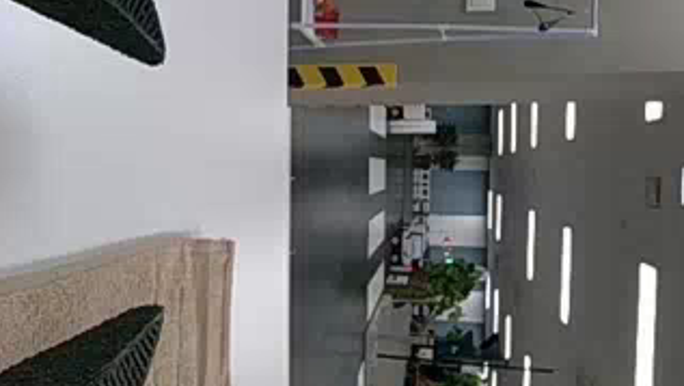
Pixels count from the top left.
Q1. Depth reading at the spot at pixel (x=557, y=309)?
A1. 665 centimetres.

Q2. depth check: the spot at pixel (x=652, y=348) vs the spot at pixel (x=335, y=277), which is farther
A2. The spot at pixel (x=335, y=277).

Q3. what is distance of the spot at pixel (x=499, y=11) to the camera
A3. 198 centimetres.

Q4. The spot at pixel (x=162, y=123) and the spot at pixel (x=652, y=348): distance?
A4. 434 centimetres.

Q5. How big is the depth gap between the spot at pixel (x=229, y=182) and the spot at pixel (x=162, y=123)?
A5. 11 centimetres.

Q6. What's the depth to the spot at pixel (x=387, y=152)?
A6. 892 centimetres.

